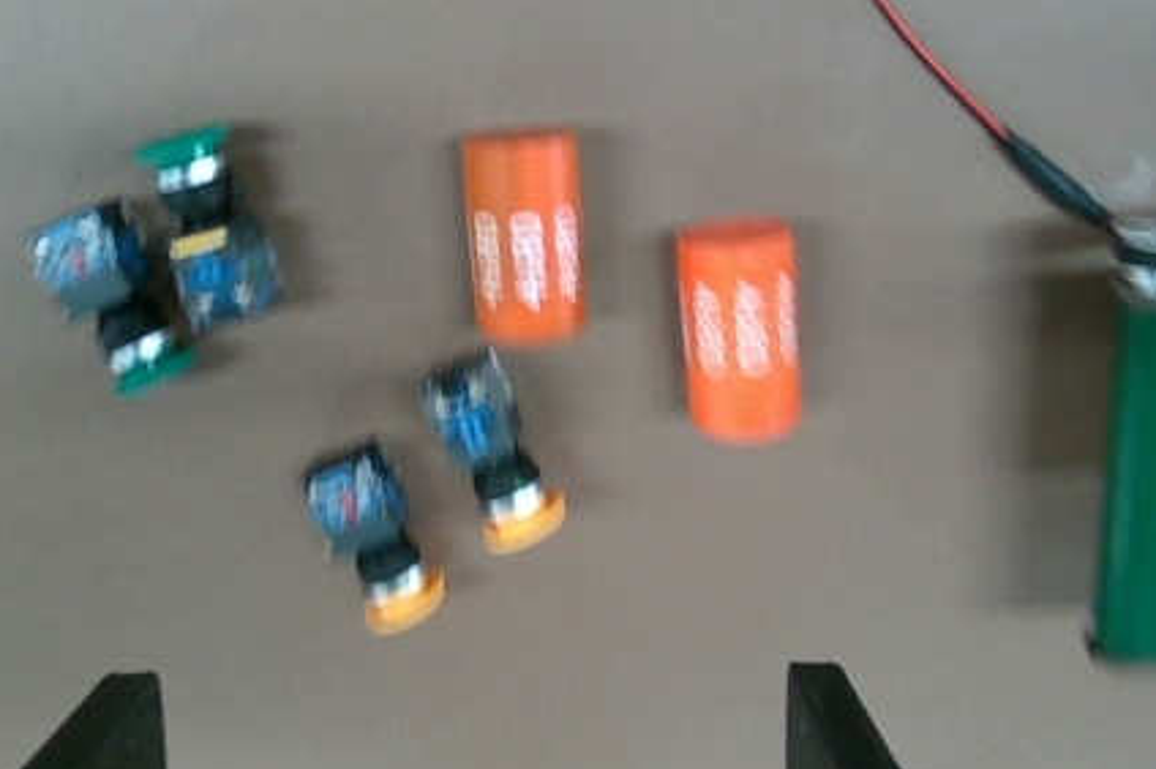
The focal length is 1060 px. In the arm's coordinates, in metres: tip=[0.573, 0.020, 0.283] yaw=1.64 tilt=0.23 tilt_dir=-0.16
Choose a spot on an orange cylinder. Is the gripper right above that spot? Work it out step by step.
Orange cylinder: at (519, 173)
Going straight down, the gripper lands at: (556, 244)
Gap right in the image ≈ -0.014 m
Gap up in the image ≈ 0.029 m
Image right, in the arm's axes = (cos(yaw), sin(yaw)) = (cos(1.64), sin(1.64)) = (-0.069, 0.998)
Image up, in the arm's axes = (-sin(yaw), cos(yaw)) = (-0.998, -0.069)
Move = gap right × image right + gap up × image up = -0.014 × (-0.069, 0.998) + 0.029 × (-0.998, -0.069) = (-0.028, -0.016) m
Target = tip + move = (0.573, 0.020) + (-0.028, -0.016) = (0.545, 0.004) m
Distance to move = √((-0.028)² + (-0.016)²) = 0.032 m
Lined up (within 0.02 m)? 0.032 ≥ 0.02, so no
